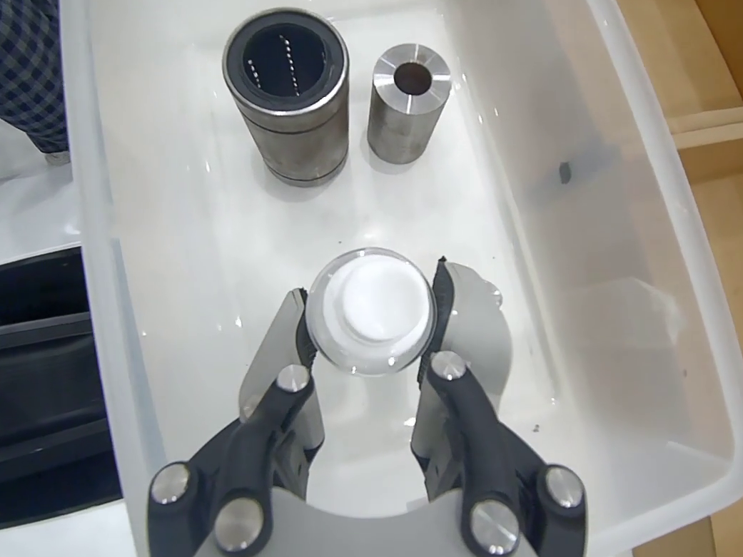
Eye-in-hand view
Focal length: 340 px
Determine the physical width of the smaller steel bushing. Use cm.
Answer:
3.6 cm
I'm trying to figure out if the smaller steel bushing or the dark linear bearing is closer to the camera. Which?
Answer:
the dark linear bearing
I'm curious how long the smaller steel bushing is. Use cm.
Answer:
6.0 cm
